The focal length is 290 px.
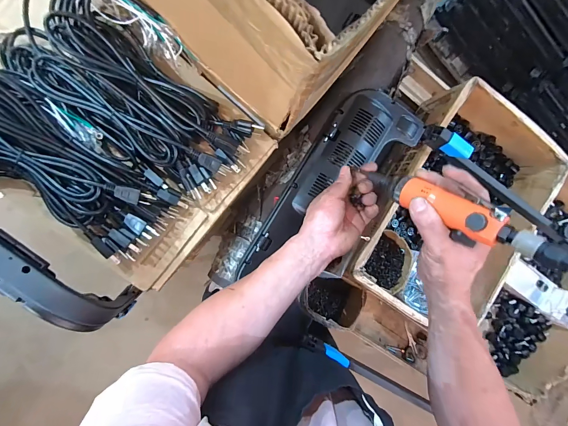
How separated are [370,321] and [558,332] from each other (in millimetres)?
504

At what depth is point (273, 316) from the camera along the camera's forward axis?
1.356ft

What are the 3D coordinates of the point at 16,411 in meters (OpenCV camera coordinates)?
(-1.198, 0.887, 1.314)

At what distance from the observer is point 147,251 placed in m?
0.490

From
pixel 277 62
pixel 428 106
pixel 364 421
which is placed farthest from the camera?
pixel 428 106

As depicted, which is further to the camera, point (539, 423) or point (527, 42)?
point (527, 42)

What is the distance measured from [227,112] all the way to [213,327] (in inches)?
13.34

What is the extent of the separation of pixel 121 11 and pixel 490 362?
0.712m

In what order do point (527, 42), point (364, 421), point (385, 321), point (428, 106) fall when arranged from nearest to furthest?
point (364, 421) → point (428, 106) → point (385, 321) → point (527, 42)

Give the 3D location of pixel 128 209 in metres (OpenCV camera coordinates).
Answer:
(-0.244, -0.005, 0.459)

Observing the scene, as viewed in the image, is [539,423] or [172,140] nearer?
[172,140]

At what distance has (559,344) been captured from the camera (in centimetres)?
79.4

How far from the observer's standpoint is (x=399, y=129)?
55.1 centimetres

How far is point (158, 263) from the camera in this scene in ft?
1.607

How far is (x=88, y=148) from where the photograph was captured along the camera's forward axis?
0.453m

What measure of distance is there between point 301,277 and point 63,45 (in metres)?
0.469

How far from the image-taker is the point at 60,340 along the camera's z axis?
135.4cm

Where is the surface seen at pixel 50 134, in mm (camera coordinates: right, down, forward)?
(-341, -114, 428)

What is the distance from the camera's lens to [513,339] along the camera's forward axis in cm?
82.7

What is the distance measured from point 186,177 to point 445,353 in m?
0.448

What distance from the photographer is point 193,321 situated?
1.278ft

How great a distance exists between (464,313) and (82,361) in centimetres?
164.5

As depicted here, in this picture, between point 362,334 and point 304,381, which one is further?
point 362,334
